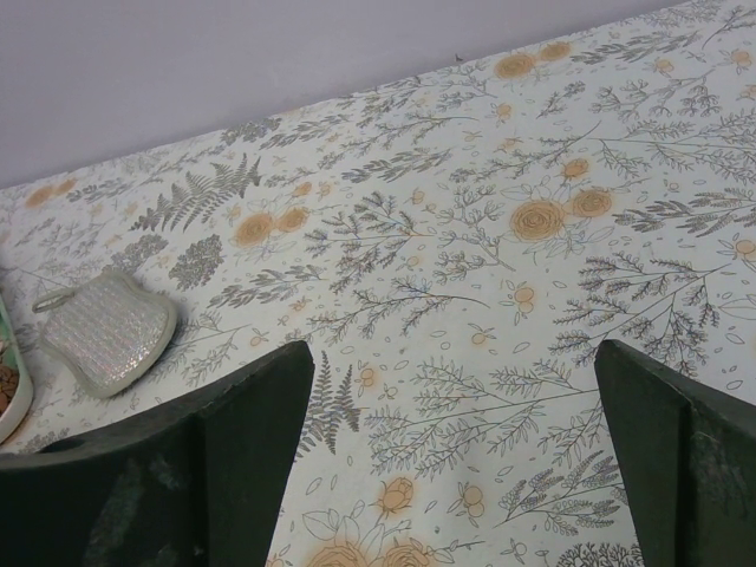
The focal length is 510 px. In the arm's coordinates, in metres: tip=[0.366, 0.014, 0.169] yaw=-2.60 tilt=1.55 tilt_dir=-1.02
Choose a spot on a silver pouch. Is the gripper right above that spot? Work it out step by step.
Silver pouch: pixel (106, 331)
Spot straight below the gripper: (544, 502)
Offset right in the image: about -0.343 m
Offset up in the image: about 0.155 m
Image right, in the arm's axes = (cos(yaw), sin(yaw)) = (cos(-2.60), sin(-2.60)) = (-0.857, -0.516)
Image up, in the arm's axes = (-sin(yaw), cos(yaw)) = (0.516, -0.857)
Move = offset right * image right + offset up * image up = -0.343 * (-0.857, -0.516) + 0.155 * (0.516, -0.857) = (0.374, 0.044) m
New position = tip + move = (0.366, 0.014) + (0.374, 0.044) = (0.740, 0.058) m
Length of the move = sqrt(0.374^2 + 0.044^2) = 0.377 m
Lined up (within 0.02 m)? 0.377 >= 0.02, so no
